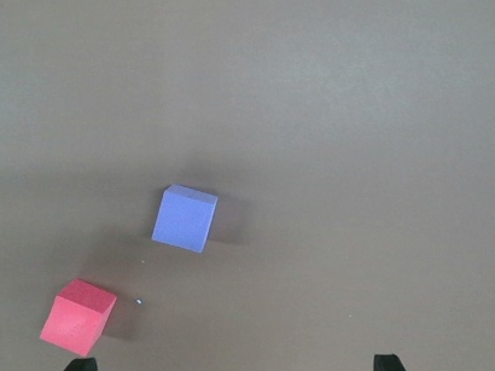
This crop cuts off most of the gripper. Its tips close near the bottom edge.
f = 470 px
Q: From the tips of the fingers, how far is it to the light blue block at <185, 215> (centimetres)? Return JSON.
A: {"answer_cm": 39.0}
